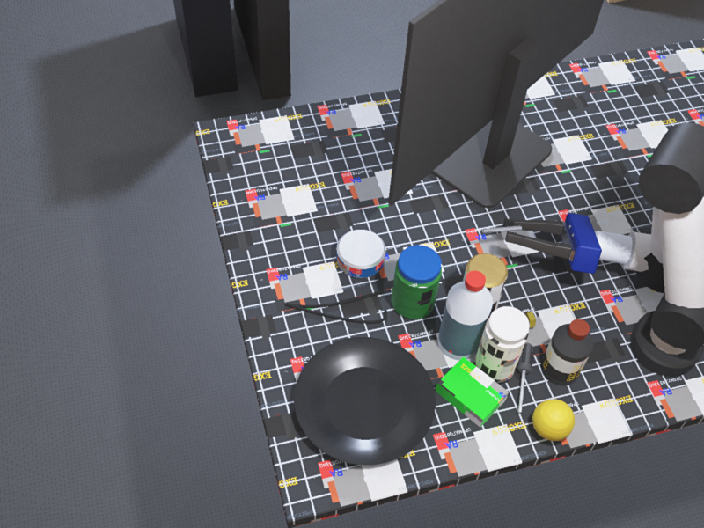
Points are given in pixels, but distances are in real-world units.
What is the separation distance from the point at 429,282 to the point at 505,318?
5.49 inches

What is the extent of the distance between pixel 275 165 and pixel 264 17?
106.9 cm

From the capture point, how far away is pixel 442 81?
1.332m

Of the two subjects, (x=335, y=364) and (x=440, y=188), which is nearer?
(x=335, y=364)

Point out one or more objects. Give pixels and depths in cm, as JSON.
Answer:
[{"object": "bottle", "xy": [567, 353], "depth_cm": 134.9}]

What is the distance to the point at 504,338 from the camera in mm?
1312

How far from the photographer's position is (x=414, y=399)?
138.7 cm

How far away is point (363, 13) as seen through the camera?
10.278 ft

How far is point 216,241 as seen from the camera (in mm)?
2523

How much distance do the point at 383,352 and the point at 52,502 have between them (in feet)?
3.502

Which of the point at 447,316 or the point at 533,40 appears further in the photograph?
the point at 533,40

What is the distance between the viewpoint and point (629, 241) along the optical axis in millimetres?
1467

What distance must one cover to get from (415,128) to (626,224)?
502 mm

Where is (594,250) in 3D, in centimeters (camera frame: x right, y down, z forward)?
(39.0, -2.2, 141.8)

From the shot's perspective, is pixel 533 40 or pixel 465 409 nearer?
pixel 465 409

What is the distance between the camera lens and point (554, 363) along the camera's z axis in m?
1.383

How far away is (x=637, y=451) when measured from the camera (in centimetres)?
219.8

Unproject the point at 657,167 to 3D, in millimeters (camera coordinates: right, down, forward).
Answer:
(400, -126, 1155)
